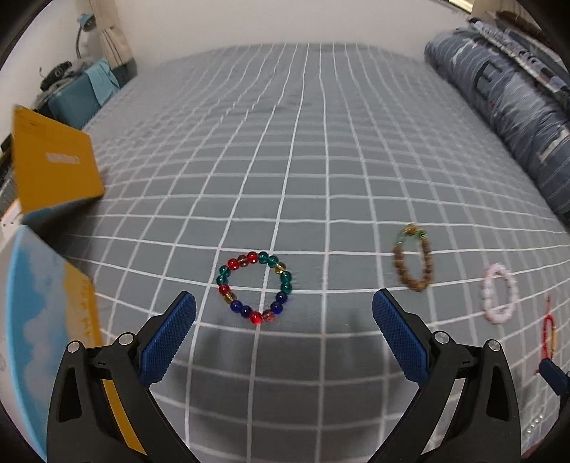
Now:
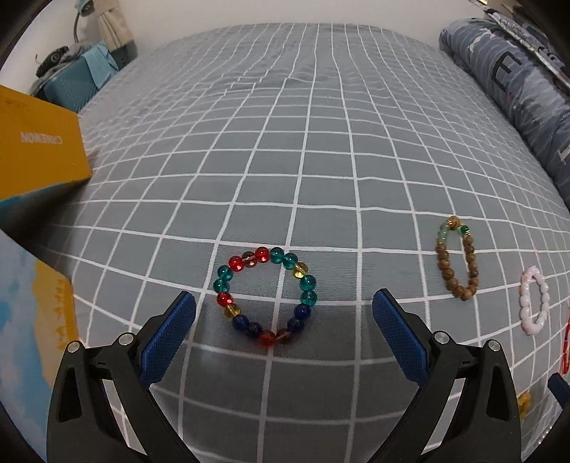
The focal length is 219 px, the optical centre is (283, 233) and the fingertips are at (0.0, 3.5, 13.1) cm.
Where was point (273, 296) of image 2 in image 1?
[260, 287]
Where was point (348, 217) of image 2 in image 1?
[319, 228]
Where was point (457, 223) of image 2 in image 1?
[415, 229]
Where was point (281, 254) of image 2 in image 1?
[266, 256]
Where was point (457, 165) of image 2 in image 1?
[425, 178]
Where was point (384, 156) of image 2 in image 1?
[355, 175]
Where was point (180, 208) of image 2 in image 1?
[188, 223]
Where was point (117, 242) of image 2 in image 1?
[135, 249]
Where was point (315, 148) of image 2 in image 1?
[297, 171]
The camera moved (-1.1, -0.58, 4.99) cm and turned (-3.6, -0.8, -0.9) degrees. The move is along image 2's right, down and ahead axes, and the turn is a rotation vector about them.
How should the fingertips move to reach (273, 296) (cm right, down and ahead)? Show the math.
Match in image 1: (260, 287)
Lens distortion: small
Corrected for the turn = (260, 287) rotated by (3.6, 0.8, 0.9) degrees = (263, 272)
Shift in y = 272 − 296 = -24 px
Pixels from centre = 272 − 233 = 39 px
Depth = (focal length × move down − pixels from centre × move ahead) / shift = (219 × (-0.58) − 39 × 4.99) / (-24) = (-127.02 − 194.61) / (-24) = -321.63 / (-24) = 13.4 cm
Right of the camera = (x − centre x) × depth / focal length = (273 − 283) × 13.4 / 219 = -0.6 cm
Down from the camera = (y − centre y) × depth / focal length = (296 − 233) × 13.4 / 219 = 3.9 cm
From the fingertips = (right, down, depth) − fingertips = (-0.6, 3.9, 13.4) − (0.0, 3.5, 13.1) = (-0.6, 0.4, 0.3) cm
Would the fingertips close on that exact spot? yes
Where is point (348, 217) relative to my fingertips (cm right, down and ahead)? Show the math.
Match in image 1: (319, 228)
Lens distortion: small
Corrected for the turn = (319, 228) rotated by (3.6, 0.8, 0.9) degrees = (322, 215)
Shift in x = 322 − 348 = -26 px
Pixels from centre = 322 − 283 = 39 px
Depth = (focal length × move right − pixels from centre × move ahead) / shift = (219 × (-1.1) − 39 × 4.99) / (-26) = (-240.9 − 194.61) / (-26) = -435.51 / (-26) = 16.8 cm
Right of the camera ≈ 5.2 cm
Down from the camera ≈ -1.3 cm
From the fingertips = (right, down, depth) − fingertips = (5.2, -1.3, 16.8) − (0.0, 3.5, 13.1) = (5.2, -4.8, 3.7) cm
Would the fingertips close on that exact spot? no
